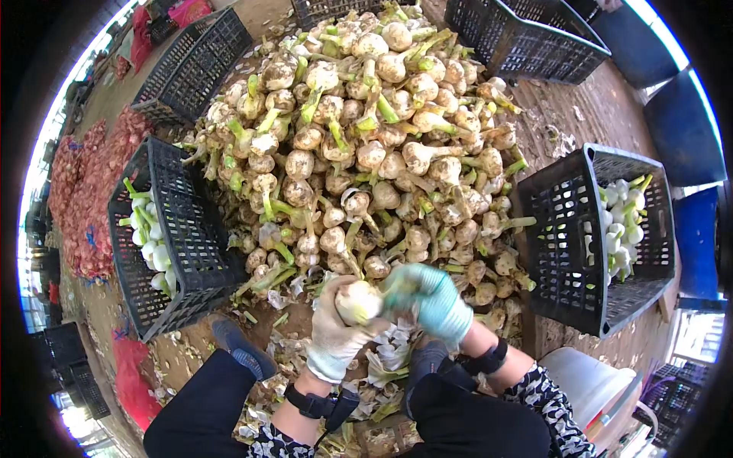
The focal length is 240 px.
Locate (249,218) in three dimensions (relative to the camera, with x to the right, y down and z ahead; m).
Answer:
(-0.291, -0.048, 0.482)

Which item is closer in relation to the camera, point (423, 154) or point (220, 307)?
point (423, 154)

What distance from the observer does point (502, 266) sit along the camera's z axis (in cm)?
47.3

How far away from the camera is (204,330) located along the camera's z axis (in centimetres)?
52.7

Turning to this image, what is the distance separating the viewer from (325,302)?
0.282 meters

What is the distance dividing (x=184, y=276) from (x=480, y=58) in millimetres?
841

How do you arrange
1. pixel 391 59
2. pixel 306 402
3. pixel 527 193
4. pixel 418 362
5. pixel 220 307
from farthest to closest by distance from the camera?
pixel 220 307
pixel 418 362
pixel 527 193
pixel 391 59
pixel 306 402

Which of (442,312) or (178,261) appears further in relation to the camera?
(178,261)

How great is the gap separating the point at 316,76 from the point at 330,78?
0.023 meters

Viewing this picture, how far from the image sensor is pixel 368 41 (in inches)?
11.49

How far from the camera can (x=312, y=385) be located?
24.7 cm

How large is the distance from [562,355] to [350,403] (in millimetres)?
501

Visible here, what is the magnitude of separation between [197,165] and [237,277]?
1.149 feet

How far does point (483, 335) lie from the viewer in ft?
0.853

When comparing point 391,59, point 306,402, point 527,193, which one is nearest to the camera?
point 306,402

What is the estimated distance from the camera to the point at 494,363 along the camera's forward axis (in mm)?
251

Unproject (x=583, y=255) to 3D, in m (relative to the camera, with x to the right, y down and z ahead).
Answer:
(0.323, 0.025, 0.259)

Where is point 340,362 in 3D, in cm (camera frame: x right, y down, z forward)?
(-4.4, 15.0, 25.7)

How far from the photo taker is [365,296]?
0.276 meters

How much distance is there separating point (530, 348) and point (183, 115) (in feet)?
3.904

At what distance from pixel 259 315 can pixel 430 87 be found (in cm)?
63.1

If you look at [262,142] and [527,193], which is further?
[527,193]

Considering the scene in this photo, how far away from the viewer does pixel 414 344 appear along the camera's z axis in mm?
500
